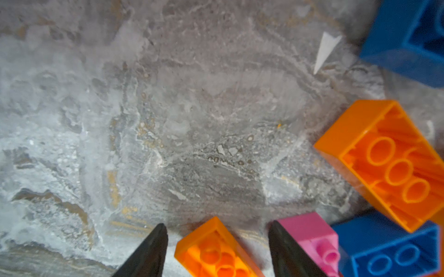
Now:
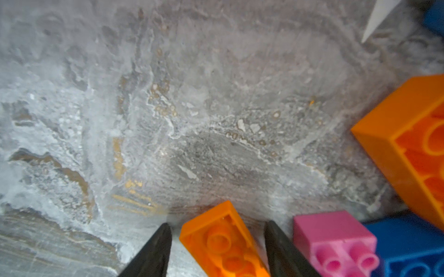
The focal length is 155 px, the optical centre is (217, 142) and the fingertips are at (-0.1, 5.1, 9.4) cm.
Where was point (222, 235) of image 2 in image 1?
[212, 248]
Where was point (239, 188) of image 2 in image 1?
[225, 204]
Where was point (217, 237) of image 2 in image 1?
[208, 251]
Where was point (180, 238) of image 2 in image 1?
[176, 255]
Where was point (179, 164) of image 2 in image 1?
[169, 188]
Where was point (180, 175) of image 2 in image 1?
[171, 197]
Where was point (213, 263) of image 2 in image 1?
[207, 274]
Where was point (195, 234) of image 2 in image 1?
[189, 250]
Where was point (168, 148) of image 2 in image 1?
[158, 176]
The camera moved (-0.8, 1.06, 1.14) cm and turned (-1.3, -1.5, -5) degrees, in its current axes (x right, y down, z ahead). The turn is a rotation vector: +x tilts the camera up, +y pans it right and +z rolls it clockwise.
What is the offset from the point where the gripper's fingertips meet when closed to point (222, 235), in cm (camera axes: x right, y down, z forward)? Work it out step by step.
Same point in image 1: (212, 248)
Lens distortion: small, but non-square pixels can throw off triangulation
Estimated depth ≈ 8.3 cm
Right of the camera ≈ 0.3 cm
Down from the camera ≈ 4.6 cm
Offset = (right, down, depth) − fingertips = (0.3, 4.6, 8.3) − (-0.1, 5.1, 9.4) = (0.4, -0.5, -1.1) cm
If I closed now, would that point be between the fingertips? yes
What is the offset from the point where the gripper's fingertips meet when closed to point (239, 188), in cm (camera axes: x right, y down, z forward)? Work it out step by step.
Same point in image 1: (225, 204)
Lens distortion: small
Without the rotation = (225, 204) rotated by (1.3, 1.5, 5) degrees = (224, 201)
Parallax in x = 224 − 239 = -15 px
Pixels from centre = 224 − 217 = 7 px
Depth = (focal length × move right − pixels from centre × move ahead) / parallax = (155 × (-0.8) − 7 × 1.14) / (-15) = (-124 − 7.98) / (-15) = -131.98 / (-15) = 8.8 cm
Right of the camera ≈ 1.3 cm
Down from the camera ≈ 2.4 cm
Offset = (right, down, depth) − fingertips = (1.3, 2.4, 8.8) − (-0.1, 5.1, 9.4) = (1.4, -2.7, -0.6) cm
If I closed now, would that point be between the fingertips? no
